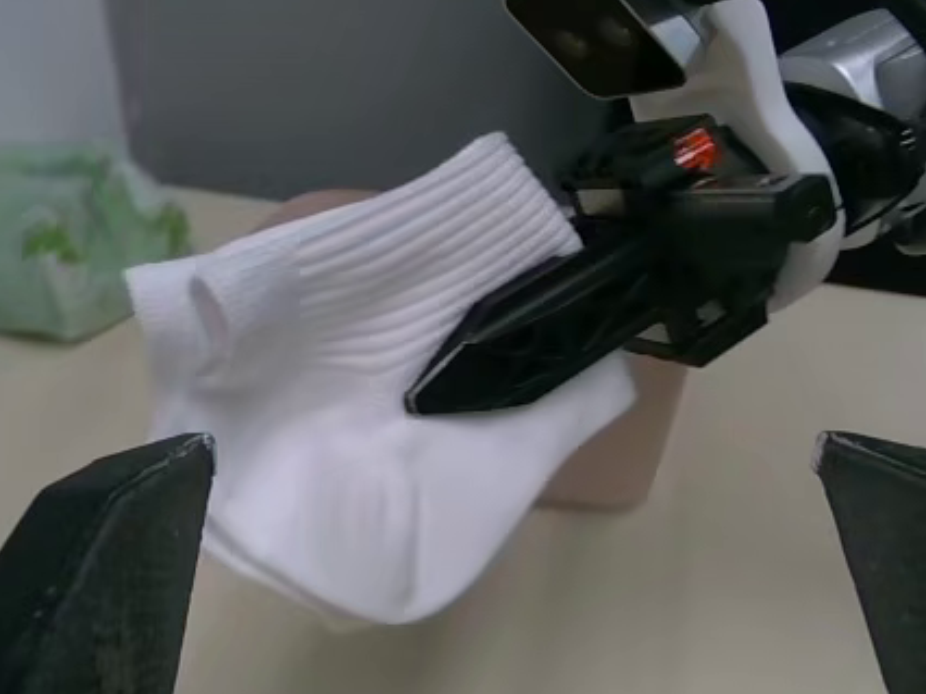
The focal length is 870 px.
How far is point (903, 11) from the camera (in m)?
0.19
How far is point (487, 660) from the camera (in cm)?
35.0
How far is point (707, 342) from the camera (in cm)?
22.3
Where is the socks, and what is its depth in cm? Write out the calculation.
Position in the image: (351, 423)
Edge pixels: (318, 213), (461, 589)
Span in pixels = √((461 - 318)² + (589 - 213)²) = 402 px
Physical span ≈ 8.7 cm
Distance from the camera = focal length · physical span / span in pixels = 870 · 8.7 / 402 = 18.8 cm
